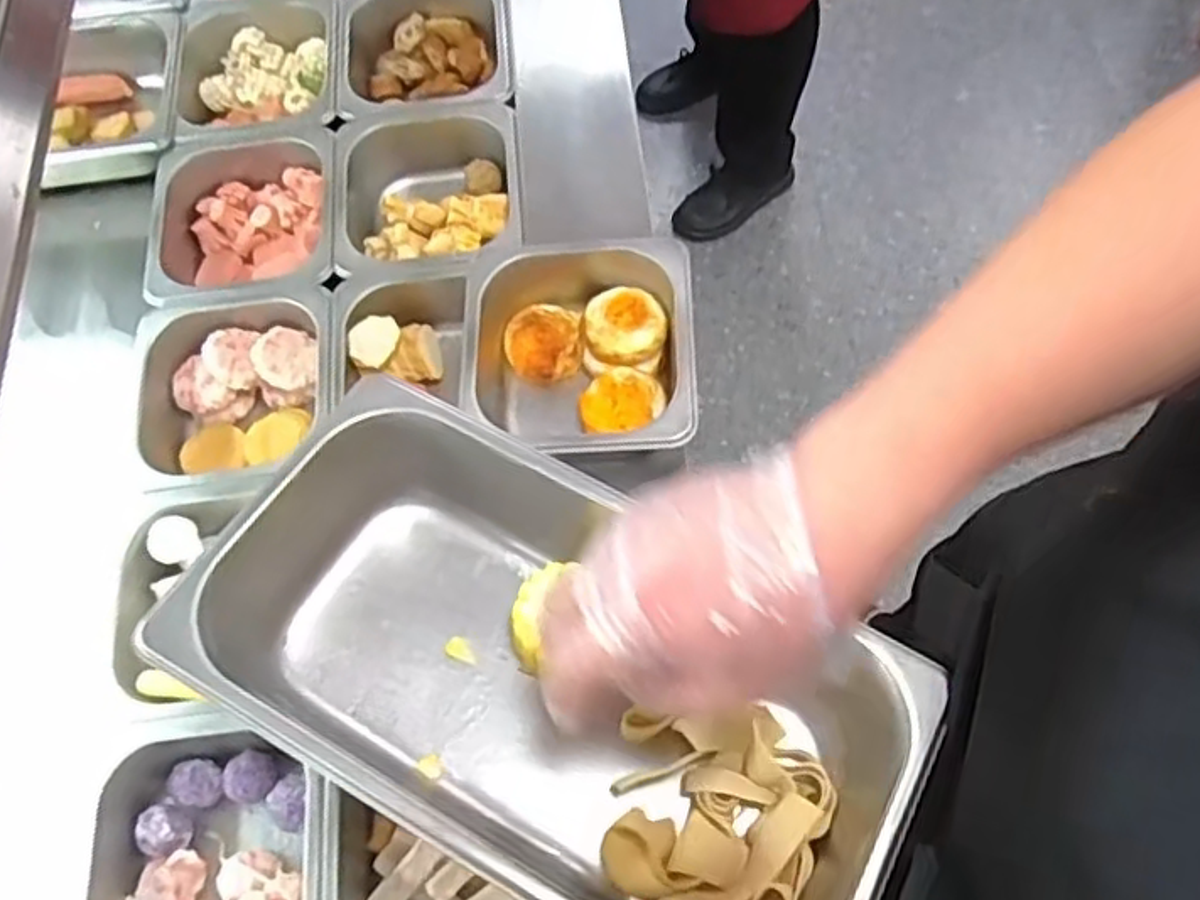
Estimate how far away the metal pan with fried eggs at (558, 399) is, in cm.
69.6
